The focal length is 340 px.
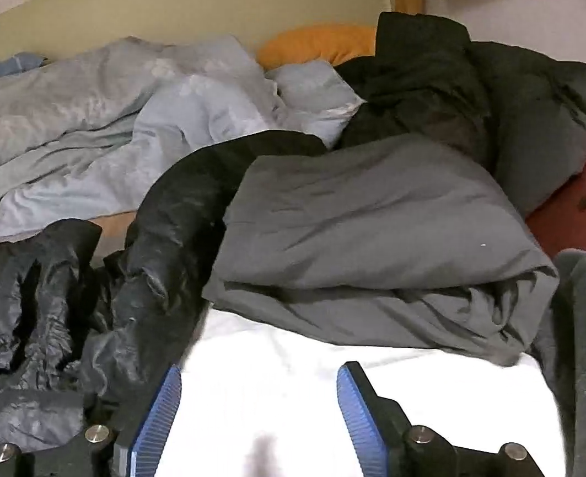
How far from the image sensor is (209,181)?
0.332m

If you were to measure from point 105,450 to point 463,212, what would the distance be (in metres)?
0.253

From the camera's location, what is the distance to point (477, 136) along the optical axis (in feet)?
1.447

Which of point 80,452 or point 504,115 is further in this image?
point 504,115

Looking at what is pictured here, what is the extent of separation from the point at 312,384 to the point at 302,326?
5.1 cm

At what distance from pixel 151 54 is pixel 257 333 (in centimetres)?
72.1

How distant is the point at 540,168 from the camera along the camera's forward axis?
0.383 meters

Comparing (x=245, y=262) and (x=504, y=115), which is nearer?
(x=245, y=262)

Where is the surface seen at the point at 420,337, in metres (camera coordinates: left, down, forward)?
(-0.100, 0.073, 0.241)

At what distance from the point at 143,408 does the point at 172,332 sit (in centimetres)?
16.4

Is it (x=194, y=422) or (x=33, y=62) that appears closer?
(x=194, y=422)

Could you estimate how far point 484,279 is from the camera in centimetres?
21.6

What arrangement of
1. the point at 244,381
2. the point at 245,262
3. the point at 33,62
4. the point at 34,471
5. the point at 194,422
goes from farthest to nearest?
the point at 33,62, the point at 245,262, the point at 244,381, the point at 194,422, the point at 34,471

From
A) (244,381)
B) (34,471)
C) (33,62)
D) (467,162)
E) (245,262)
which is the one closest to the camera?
(34,471)

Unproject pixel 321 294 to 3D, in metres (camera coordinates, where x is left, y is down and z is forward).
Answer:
(-0.023, 0.043, 0.261)

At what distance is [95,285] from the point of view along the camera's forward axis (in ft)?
0.904

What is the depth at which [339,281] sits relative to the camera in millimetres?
245

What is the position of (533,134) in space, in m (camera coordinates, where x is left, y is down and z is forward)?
(-0.354, -0.162, 0.389)

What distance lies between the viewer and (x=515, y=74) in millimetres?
429

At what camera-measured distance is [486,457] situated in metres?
0.066

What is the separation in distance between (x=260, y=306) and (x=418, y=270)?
0.412 feet

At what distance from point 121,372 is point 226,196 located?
188 millimetres

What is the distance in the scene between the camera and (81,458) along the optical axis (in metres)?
0.054
